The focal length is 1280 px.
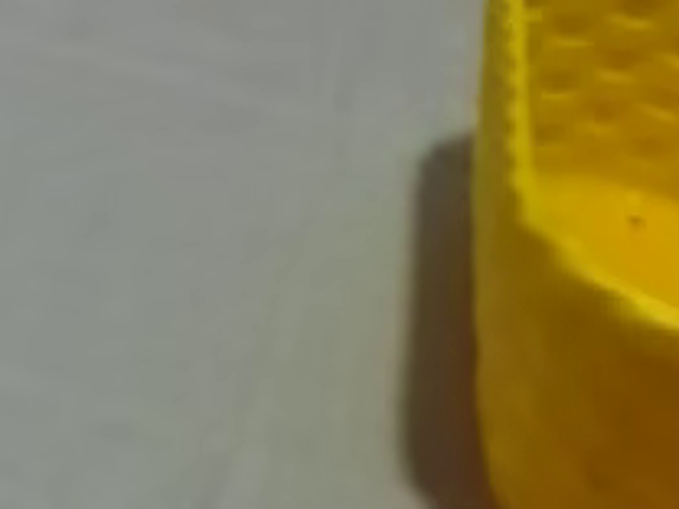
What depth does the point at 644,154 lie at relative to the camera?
47.2 cm

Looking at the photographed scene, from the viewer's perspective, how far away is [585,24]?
1.441 feet

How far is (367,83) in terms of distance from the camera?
0.504 meters

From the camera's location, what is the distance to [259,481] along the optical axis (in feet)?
1.118

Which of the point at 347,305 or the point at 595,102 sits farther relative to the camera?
the point at 595,102

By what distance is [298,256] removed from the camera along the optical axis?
16.28 inches

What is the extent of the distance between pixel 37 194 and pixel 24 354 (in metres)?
0.073

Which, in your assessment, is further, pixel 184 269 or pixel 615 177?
pixel 615 177

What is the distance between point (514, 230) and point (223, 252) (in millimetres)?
140

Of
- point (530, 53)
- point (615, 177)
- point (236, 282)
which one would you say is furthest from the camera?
point (615, 177)

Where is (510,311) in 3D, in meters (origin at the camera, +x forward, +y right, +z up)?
(0.302, 0.041, -0.013)

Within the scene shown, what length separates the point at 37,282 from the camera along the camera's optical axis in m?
0.377

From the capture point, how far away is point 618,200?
473 mm

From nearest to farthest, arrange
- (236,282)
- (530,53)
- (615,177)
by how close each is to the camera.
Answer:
1. (236,282)
2. (530,53)
3. (615,177)

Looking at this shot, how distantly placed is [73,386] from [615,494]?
0.151 metres

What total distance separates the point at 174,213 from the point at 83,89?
0.074 m

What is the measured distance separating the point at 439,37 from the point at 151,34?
0.415ft

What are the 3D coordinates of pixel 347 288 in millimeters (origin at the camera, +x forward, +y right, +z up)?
(407, 3, -11)

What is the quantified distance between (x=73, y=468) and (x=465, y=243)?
0.172 meters

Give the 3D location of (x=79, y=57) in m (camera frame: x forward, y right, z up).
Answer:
(0.471, -0.097, 0.076)

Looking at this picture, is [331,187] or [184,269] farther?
[331,187]

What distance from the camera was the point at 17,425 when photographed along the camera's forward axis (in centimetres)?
33.4

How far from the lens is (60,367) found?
0.354 meters
